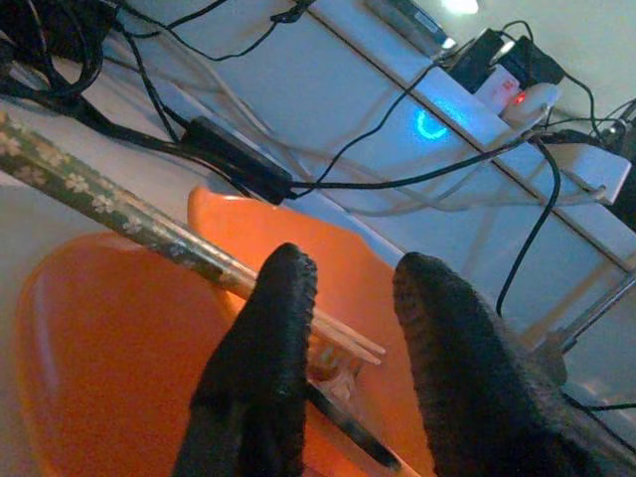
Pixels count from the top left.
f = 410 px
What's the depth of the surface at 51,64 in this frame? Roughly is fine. It's about 12 inches away.
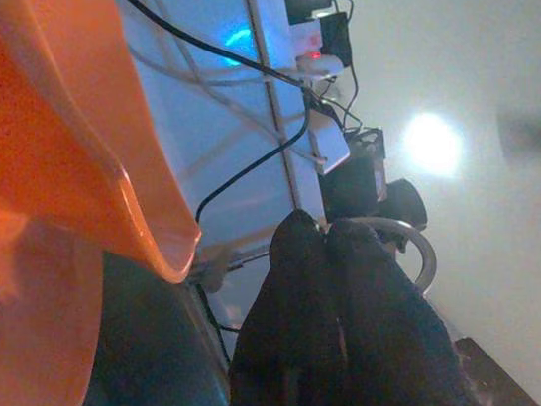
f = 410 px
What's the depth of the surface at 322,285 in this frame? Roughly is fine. It's about 3 inches away.
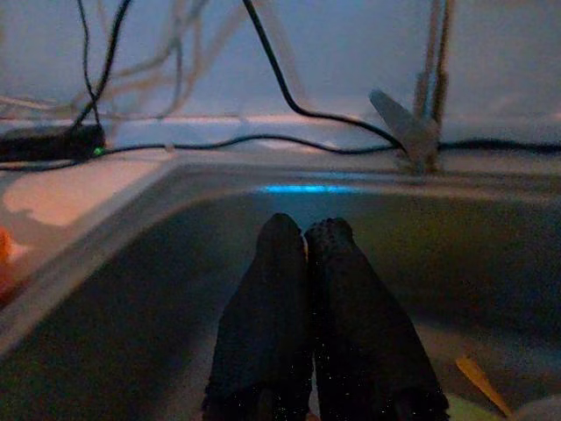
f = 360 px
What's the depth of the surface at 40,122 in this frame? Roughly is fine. It's about 19 inches away.
